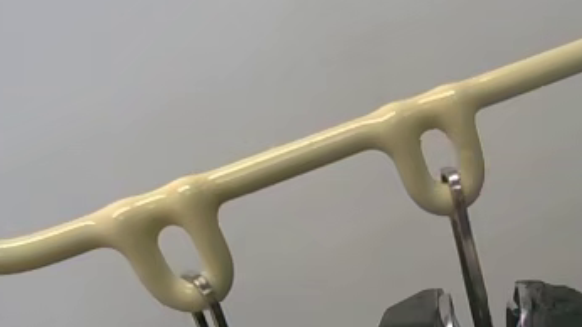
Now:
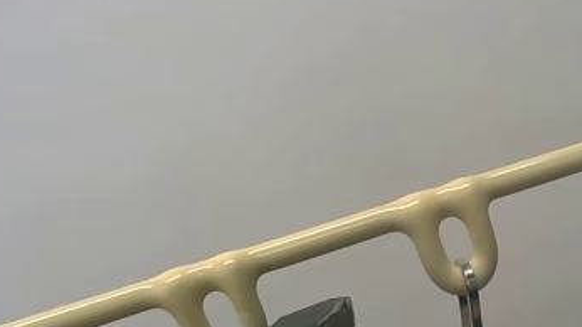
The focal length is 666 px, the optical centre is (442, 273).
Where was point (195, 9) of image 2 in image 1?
out of view
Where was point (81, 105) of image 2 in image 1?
[59, 42]
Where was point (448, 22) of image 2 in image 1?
out of view
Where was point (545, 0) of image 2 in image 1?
out of view
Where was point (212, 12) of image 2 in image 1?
out of view
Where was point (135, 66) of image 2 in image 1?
out of view
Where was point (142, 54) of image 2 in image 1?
out of view
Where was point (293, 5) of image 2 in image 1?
out of view
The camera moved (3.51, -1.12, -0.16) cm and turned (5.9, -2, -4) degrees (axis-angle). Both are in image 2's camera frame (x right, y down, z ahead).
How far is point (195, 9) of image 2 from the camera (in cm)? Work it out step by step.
In image 1: out of view, so can't triangulate
Depth ≈ 69.9 cm
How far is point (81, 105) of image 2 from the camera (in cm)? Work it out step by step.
In image 1: (59, 42)
Lens distortion: too large to triangulate
Depth ≈ 70.2 cm
